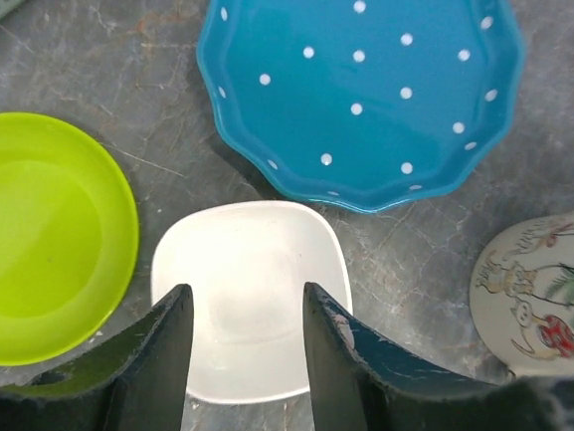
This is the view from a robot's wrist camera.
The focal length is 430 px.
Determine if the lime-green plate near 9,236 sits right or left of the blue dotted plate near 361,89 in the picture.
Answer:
left
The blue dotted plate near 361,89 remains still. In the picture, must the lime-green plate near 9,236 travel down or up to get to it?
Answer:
up
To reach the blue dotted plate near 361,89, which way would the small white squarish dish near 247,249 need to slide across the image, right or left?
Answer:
right
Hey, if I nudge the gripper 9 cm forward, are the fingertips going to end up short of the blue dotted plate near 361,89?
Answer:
yes
